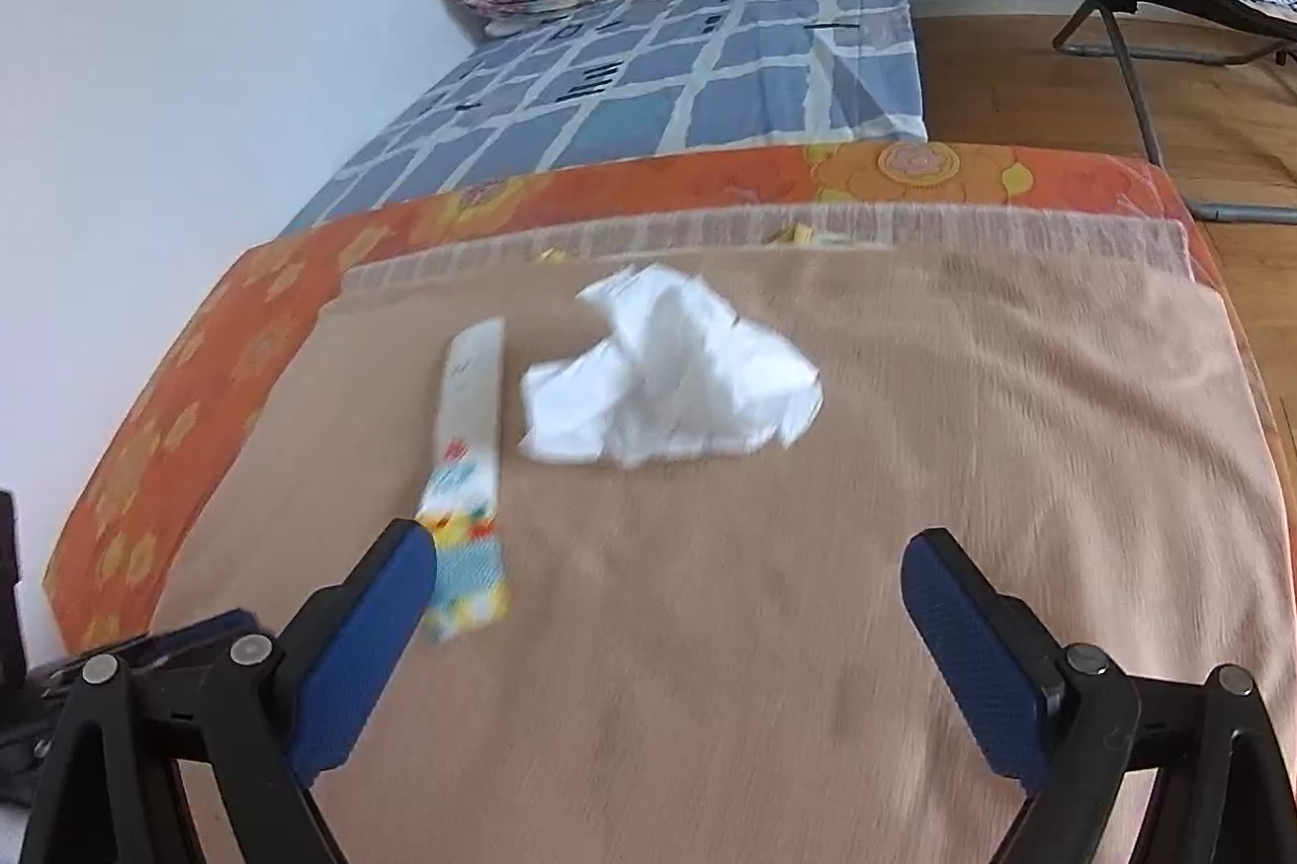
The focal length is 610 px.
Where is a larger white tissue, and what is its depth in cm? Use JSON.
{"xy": [687, 382], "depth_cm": 26.0}
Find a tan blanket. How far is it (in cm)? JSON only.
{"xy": [704, 734], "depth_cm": 19.0}
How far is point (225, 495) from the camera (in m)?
0.375
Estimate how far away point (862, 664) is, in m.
0.190
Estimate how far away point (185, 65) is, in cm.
68.9
